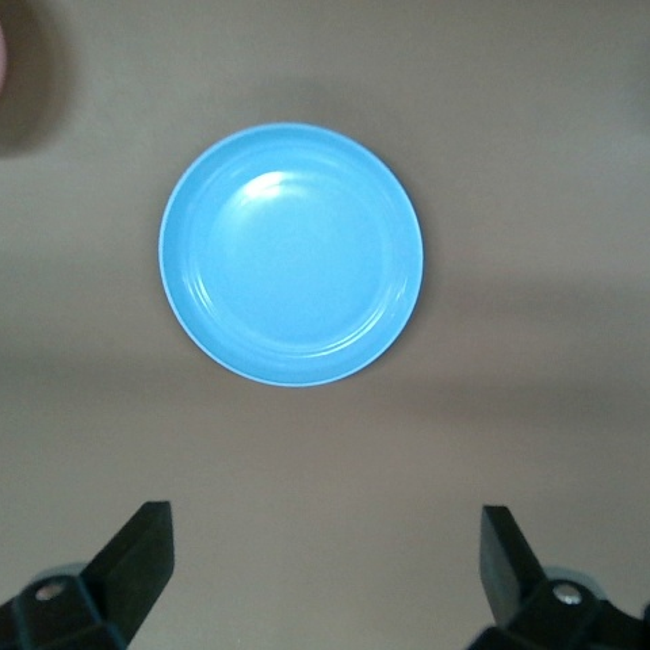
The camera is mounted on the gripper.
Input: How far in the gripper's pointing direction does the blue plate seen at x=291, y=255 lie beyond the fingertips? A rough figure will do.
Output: 26 cm
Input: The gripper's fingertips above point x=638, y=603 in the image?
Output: Yes
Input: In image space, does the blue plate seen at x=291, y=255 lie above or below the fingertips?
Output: Above
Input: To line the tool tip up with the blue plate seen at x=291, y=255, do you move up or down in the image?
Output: Up
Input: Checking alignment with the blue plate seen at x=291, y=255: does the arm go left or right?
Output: Left
